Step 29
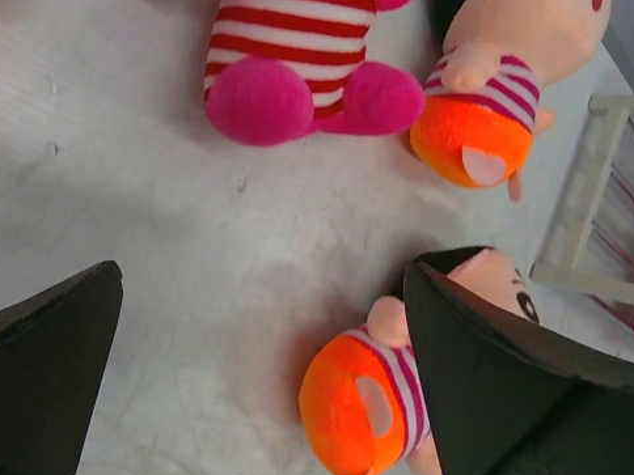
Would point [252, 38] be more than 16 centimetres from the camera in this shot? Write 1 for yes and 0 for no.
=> 1
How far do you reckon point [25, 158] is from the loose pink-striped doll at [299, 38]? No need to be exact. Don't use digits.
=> thirteen centimetres
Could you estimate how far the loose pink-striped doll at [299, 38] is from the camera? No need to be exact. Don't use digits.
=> twenty-one centimetres
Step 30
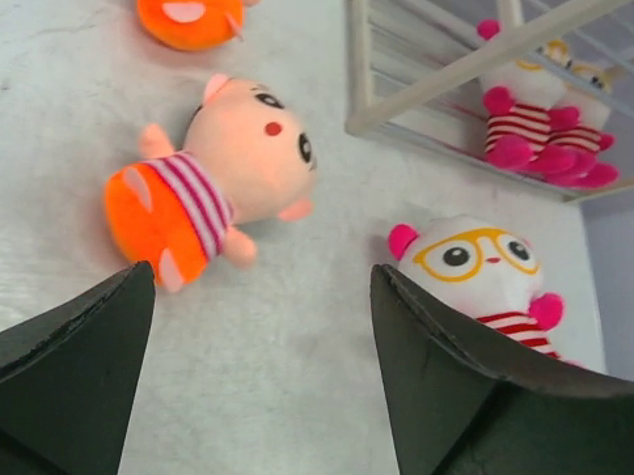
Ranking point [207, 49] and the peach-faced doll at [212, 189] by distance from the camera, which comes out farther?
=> point [207, 49]
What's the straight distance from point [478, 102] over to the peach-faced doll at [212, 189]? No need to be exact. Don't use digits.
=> forty-eight centimetres
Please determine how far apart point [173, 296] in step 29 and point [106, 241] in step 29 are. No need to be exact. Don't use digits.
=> five centimetres
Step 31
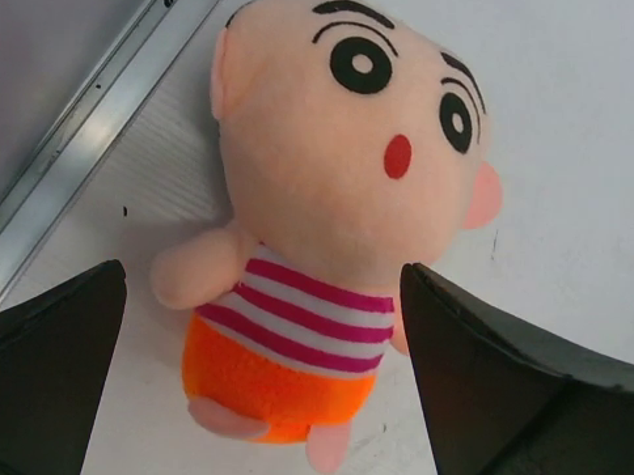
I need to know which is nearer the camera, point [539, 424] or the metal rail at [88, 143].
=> point [539, 424]
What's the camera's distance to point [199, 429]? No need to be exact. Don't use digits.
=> twenty-five centimetres
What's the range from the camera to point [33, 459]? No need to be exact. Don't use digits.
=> nine centimetres
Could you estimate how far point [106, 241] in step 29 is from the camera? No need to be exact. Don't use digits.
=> twenty-three centimetres
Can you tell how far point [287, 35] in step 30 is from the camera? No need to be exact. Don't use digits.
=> fifty-one centimetres
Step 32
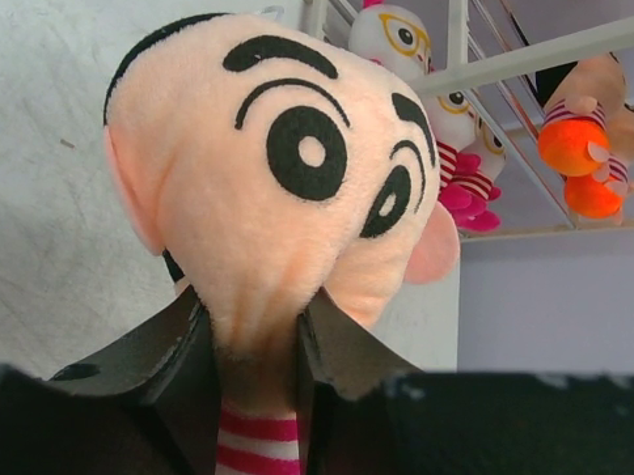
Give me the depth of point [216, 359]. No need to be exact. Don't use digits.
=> twelve centimetres
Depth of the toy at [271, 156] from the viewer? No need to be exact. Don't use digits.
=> eleven centimetres
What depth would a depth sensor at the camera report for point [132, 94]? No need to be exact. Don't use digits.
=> twelve centimetres
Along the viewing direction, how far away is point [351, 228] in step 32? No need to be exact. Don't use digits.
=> twelve centimetres
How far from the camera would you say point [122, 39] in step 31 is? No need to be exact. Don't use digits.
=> twenty-four centimetres
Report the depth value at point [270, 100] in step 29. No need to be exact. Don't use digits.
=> twenty centimetres
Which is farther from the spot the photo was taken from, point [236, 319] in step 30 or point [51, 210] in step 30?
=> point [236, 319] in step 30
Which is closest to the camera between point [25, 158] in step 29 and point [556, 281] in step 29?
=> point [25, 158] in step 29
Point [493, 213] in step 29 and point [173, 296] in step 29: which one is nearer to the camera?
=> point [173, 296] in step 29
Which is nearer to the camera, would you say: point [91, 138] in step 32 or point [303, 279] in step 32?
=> point [303, 279] in step 32
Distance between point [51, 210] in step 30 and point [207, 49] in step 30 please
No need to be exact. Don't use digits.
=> twenty centimetres
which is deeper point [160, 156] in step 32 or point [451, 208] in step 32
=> point [451, 208] in step 32
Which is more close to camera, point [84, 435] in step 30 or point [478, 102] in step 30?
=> point [84, 435] in step 30
